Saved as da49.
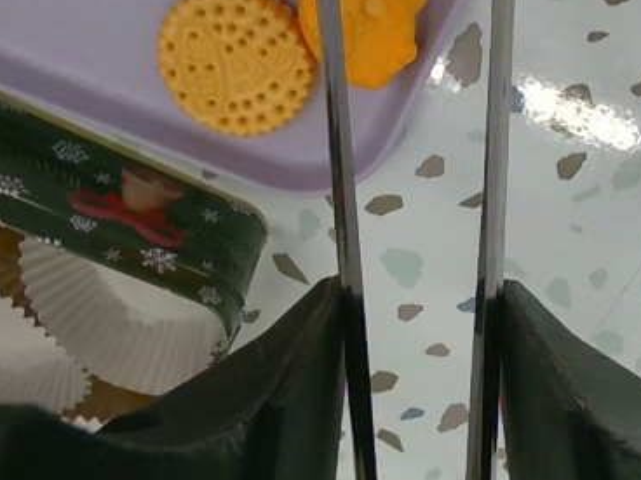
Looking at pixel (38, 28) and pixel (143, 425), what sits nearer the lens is pixel (143, 425).
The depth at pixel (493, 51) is 20.7 centimeters.
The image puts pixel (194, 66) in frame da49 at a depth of 21.6 centimeters.
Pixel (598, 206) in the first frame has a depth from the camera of 23.7 centimeters.
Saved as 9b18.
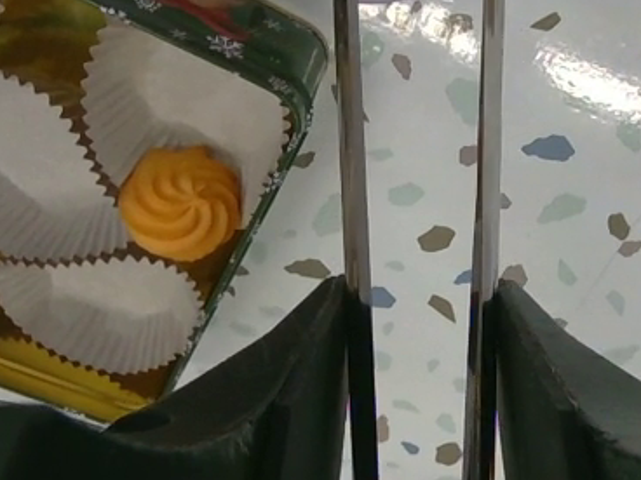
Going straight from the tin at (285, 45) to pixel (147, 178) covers 7.1 centimeters.
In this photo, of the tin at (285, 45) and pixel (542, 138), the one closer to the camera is the tin at (285, 45).
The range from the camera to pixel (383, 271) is 29.6 centimeters.
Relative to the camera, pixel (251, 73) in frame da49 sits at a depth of 21.3 centimeters.
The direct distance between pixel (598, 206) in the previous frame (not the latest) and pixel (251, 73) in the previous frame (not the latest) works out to 12.9 centimeters.
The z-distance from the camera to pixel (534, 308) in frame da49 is 11.9 centimeters.
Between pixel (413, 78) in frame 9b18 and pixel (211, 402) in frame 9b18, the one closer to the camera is pixel (211, 402) in frame 9b18.
